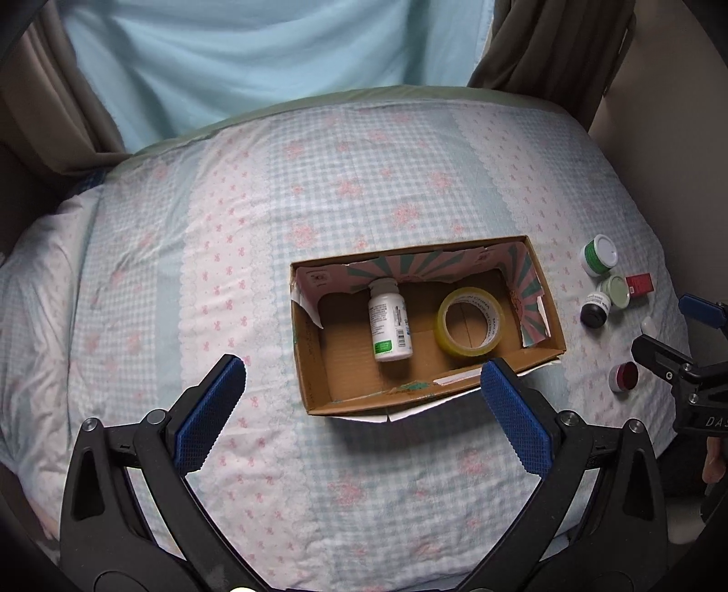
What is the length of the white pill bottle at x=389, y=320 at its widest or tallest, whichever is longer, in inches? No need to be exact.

close to 4 inches

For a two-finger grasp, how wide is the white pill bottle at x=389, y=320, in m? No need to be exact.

About 0.05 metres.

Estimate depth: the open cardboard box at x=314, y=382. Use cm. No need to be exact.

Approximately 30 centimetres.

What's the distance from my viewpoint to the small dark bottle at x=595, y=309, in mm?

346 millimetres.

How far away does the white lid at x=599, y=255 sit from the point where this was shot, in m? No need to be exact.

The white lid at x=599, y=255 sits about 0.37 metres away.

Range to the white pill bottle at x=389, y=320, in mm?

Close to 343 millimetres.

